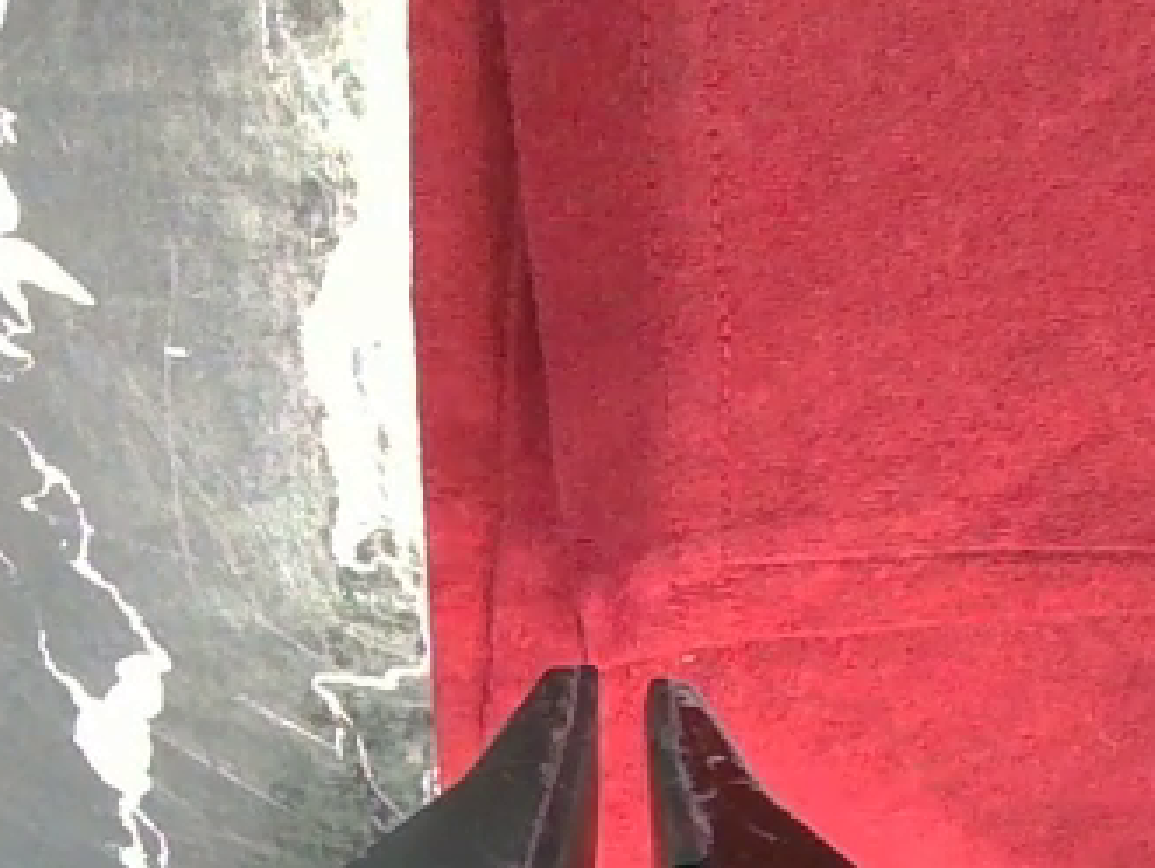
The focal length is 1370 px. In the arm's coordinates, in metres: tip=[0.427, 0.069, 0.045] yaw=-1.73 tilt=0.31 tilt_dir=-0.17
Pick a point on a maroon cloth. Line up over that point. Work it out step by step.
Maroon cloth: pixel (1090, 169)
Spot straight below the gripper: (623, 585)
Error right in the picture: about 0.049 m
Error up in the picture: about 0.051 m
Picture right, in the arm's axes = (cos(yaw), sin(yaw)) = (cos(-1.73), sin(-1.73)) = (-0.159, -0.987)
Picture up, in the arm's axes = (-sin(yaw), cos(yaw)) = (0.987, -0.159)
Move = error right * picture right + error up * picture up = 0.049 * (-0.159, -0.987) + 0.051 * (0.987, -0.159) = (0.043, -0.056) m
Target = tip + move = (0.427, 0.069) + (0.043, -0.056) = (0.470, 0.013) m
Distance to move = sqrt(0.043^2 + (-0.056)^2) = 0.071 m
Lined up to begin with (within 0.02 m)? 0.071 >= 0.02, so no
